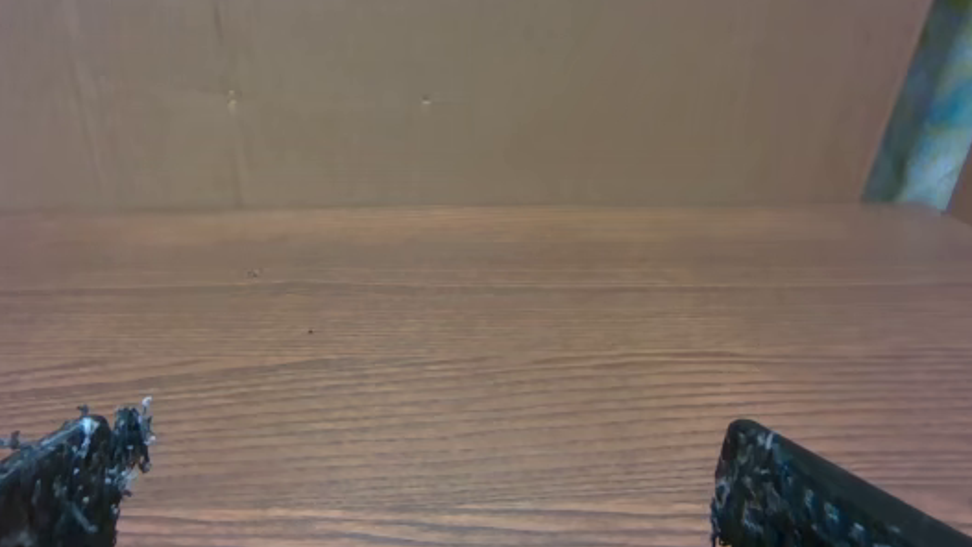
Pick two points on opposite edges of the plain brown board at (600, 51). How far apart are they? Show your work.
Real size ≈ 66.5 cm
Opposite edges: (230, 51), (911, 51)
Apparent size = 911 - 230 = 681 px
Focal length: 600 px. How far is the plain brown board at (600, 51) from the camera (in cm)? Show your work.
Distance = focal length × real size / apparent size = 600 × 66.5 / 681 = 58.6 cm
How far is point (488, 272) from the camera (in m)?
0.515
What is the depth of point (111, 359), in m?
0.408
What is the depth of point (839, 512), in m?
0.068
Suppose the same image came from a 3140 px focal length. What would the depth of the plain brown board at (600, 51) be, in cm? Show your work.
Distance = focal length × real size / apparent size = 3140 × 66.5 / 681 = 306.6 cm
